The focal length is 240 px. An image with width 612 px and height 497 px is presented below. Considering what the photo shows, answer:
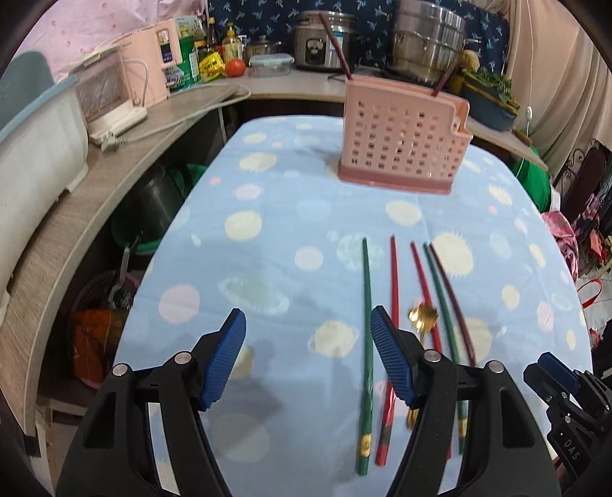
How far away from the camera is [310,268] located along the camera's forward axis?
23.6cm

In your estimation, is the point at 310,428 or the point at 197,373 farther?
the point at 310,428

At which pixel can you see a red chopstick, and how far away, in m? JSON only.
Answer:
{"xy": [393, 283], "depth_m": 0.224}

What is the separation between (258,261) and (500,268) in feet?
0.996

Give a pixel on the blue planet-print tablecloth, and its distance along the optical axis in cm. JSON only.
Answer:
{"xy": [275, 213], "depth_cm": 28.2}

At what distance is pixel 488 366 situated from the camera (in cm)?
6.0

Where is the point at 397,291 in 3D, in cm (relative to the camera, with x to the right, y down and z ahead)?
(8.9, 4.3, 21.8)

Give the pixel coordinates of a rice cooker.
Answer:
(325,38)

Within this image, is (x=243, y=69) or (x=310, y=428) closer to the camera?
(x=310, y=428)

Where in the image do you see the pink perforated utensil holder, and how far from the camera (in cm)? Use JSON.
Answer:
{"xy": [402, 143], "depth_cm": 26.5}

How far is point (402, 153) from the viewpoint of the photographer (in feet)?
0.896

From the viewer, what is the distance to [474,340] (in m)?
0.181

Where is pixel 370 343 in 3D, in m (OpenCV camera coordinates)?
(0.055, 0.083, 0.188)

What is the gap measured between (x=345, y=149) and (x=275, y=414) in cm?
31.0

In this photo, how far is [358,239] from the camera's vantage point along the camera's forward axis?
259 millimetres

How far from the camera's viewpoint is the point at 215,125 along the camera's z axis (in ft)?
1.831

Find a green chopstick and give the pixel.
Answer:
[367, 306]

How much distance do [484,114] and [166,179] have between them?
0.952 m

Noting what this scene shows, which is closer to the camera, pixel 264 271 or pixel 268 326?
pixel 268 326

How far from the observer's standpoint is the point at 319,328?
0.198 metres

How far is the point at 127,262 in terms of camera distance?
38.7 cm

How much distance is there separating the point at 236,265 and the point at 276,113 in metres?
0.542

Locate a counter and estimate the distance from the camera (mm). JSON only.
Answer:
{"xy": [290, 82], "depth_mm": 575}
